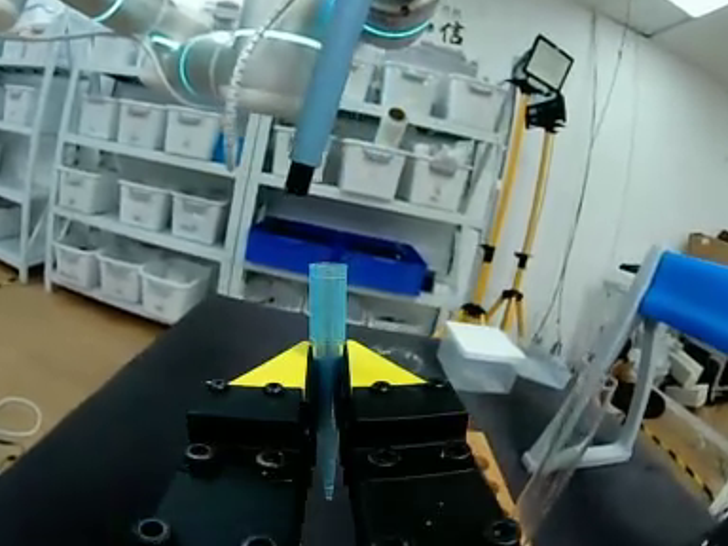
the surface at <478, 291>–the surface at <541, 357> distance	120 centimeters
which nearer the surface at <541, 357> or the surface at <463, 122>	the surface at <541, 357>
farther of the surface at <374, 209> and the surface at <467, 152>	the surface at <374, 209>
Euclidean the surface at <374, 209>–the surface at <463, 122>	81 centimeters
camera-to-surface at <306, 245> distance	182 centimeters
